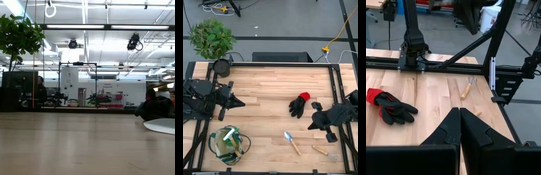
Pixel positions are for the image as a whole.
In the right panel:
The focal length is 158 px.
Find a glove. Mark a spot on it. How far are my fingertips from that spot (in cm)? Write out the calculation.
Where the fingertips would meet: pixel (460, 116), depth ≈ 11.0 cm
Glove: pixel (391, 107), depth ≈ 47.6 cm
Forward = object depth - fingertip depth = 47.6 - 11.0 = 36.6 cm
Right of the fingertips ≈ -17.4 cm
Down from the fingertips ≈ 3.6 cm
Distance = √(forward² + right² + down²) = √(36.6² + (-17.4)² + 3.6²) = 40.7 cm
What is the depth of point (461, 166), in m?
0.427
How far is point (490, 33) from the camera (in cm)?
66.9
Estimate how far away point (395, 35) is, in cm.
302.9
